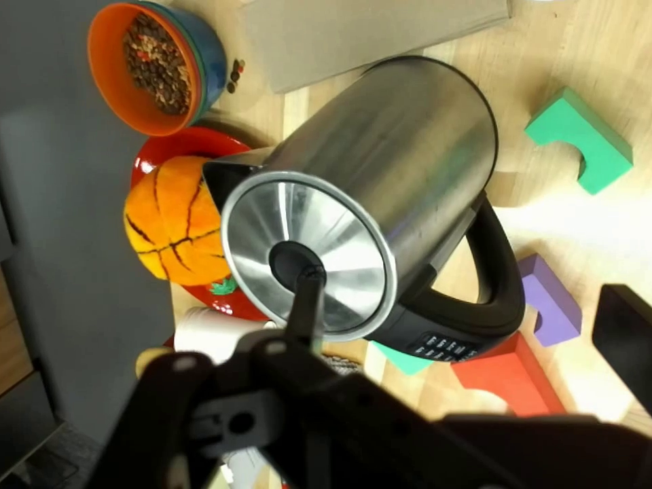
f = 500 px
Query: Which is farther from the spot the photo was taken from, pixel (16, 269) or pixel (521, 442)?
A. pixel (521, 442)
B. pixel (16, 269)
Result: B.
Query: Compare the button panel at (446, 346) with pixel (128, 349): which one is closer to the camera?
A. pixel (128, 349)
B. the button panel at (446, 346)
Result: B.
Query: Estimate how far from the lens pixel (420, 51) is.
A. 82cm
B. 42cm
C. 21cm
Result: B.
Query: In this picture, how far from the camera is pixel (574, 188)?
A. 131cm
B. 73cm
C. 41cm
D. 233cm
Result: C.
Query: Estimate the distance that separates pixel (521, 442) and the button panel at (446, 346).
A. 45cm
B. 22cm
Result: B.
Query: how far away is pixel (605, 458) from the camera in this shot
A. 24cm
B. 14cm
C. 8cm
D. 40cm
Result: C.
